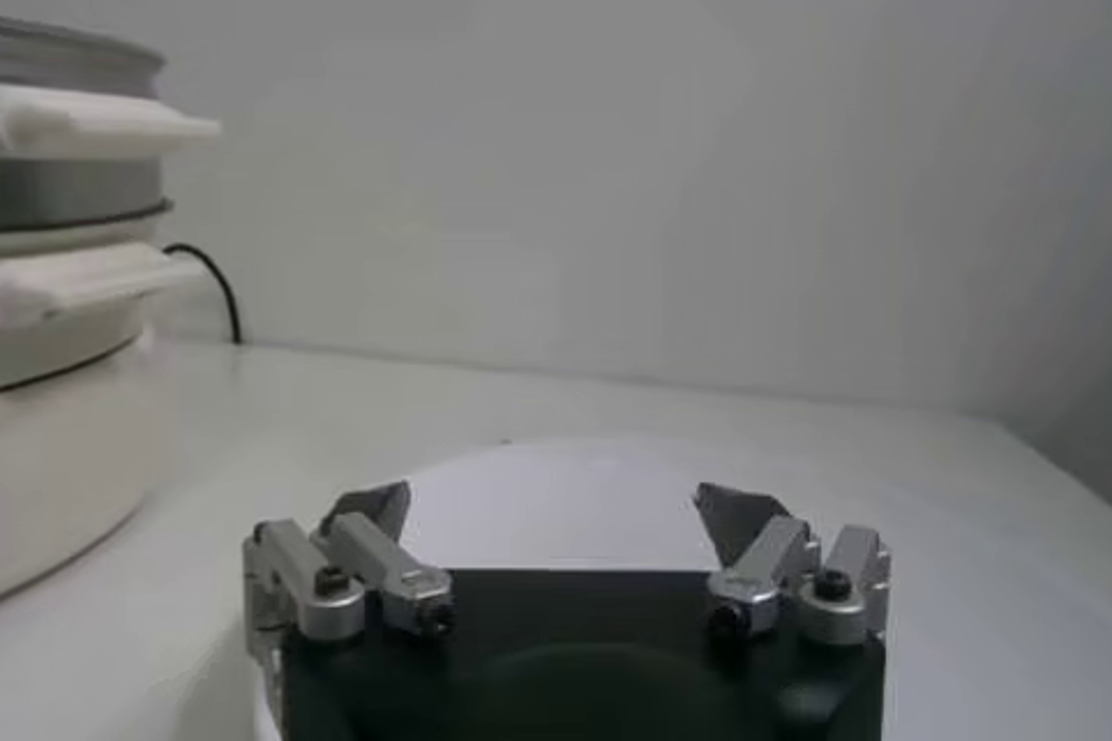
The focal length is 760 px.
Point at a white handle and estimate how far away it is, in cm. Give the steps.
Pixel: (17, 123)
Edges: (85, 93), (85, 158)
Size in the image = 158 − 93 = 65 px
Physical size ≈ 2.3 cm
Distance = focal length × physical size ÷ size in the image = 760 × 2.3 ÷ 65 = 26.9 cm
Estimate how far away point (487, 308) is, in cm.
63.6
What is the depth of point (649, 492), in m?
0.416
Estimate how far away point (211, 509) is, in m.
0.390
